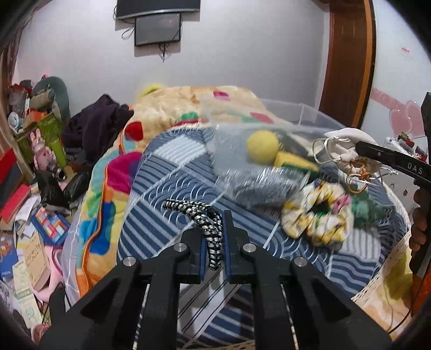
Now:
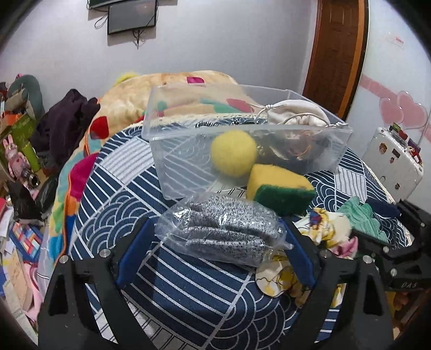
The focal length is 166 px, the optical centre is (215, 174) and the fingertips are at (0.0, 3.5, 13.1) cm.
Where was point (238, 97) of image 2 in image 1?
[260, 111]
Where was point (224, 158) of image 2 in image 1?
[257, 147]
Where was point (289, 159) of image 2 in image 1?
[302, 154]
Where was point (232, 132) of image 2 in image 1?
[262, 131]
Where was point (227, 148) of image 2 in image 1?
[260, 140]
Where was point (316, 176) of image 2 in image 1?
[322, 168]
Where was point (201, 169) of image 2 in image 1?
[240, 158]
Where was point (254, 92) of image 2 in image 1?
[274, 106]
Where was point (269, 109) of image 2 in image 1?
[286, 121]
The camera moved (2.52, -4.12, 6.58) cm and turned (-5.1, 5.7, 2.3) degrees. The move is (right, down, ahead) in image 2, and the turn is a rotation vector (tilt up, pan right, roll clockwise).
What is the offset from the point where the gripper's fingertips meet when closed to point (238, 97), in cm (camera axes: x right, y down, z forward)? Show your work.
In image 1: (260, 111)
Lens distortion: small
With the camera's turn undone = (260, 111) rotated by (5.1, -5.7, -2.3) degrees = (241, 94)
Disparity in x = 241 − 238 = 3 px, too small to triangulate
Depth by eye ≈ 26.5 cm
Right of the camera ≈ 4.0 cm
Down from the camera ≈ -13.2 cm
Offset = (right, down, depth) − fingertips = (4.0, -13.2, 26.5) − (0.0, 3.5, 13.1) = (4.0, -16.7, 13.4) cm
If I closed now, would that point be between the fingertips? no
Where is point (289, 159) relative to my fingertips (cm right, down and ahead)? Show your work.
In image 1: (302, 154)
Lens distortion: too large to triangulate
Depth by eye ≈ 16.4 cm
Right of the camera ≈ 7.9 cm
Down from the camera ≈ -1.5 cm
Offset = (right, down, depth) − fingertips = (7.9, -1.5, 16.4) − (0.0, 3.5, 13.1) = (7.9, -5.0, 3.3) cm
If I closed now, would that point be between the fingertips? no
